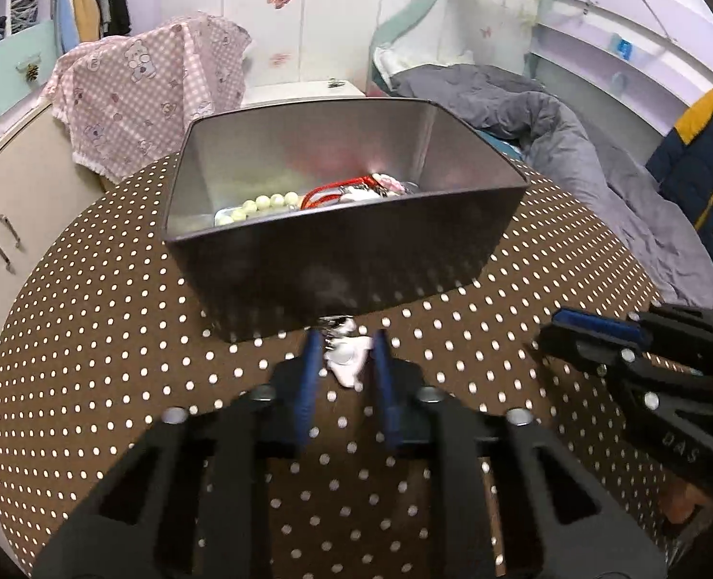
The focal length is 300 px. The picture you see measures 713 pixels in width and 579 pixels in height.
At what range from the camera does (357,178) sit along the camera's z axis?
184 millimetres

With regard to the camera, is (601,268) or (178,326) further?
(601,268)

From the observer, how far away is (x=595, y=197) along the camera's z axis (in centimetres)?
51.5

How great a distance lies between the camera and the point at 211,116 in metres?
0.117

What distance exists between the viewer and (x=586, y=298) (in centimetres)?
16.0

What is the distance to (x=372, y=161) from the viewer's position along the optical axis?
17.7cm

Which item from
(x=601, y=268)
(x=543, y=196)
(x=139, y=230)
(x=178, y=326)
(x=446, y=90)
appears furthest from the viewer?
(x=446, y=90)

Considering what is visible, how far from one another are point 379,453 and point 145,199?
0.742ft

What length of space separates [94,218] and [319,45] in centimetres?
151.0

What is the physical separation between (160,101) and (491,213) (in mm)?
900

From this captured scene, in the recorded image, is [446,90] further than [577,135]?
Yes

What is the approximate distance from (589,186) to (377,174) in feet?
2.235

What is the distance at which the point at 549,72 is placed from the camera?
4.076 ft

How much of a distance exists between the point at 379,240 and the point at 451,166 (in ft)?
0.299

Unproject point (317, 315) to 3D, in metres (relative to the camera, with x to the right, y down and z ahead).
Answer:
(-0.017, 0.012, 0.128)

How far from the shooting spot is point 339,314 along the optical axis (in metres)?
0.133

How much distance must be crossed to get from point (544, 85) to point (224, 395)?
229.9 centimetres

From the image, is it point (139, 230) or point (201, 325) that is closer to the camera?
point (201, 325)

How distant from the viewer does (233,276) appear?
9.1 cm

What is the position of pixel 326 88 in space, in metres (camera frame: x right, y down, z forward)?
(-0.142, -0.967, 1.187)

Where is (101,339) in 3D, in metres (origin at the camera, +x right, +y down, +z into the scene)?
(-0.135, 0.030, 0.113)

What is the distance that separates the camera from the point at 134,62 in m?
0.444

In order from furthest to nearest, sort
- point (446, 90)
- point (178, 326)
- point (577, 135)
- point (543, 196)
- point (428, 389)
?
point (446, 90) > point (577, 135) > point (543, 196) > point (178, 326) > point (428, 389)
